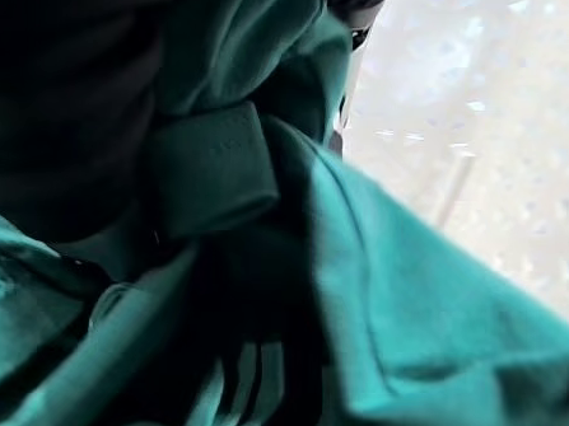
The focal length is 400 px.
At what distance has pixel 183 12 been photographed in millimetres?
68

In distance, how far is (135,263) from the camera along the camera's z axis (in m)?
0.067

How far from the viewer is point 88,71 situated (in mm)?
59

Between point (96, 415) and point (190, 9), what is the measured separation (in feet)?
0.224

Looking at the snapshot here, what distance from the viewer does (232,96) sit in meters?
0.072

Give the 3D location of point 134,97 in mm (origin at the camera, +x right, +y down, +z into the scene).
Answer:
(-25, -19, 65)

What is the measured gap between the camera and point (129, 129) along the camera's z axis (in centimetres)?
6.1

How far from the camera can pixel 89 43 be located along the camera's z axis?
0.058 m

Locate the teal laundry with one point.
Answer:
(406, 324)

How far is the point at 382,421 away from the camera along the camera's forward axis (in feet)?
0.257

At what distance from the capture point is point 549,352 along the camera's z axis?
0.084 meters

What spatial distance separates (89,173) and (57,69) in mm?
16

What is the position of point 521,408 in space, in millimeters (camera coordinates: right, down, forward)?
(43, 36, 80)
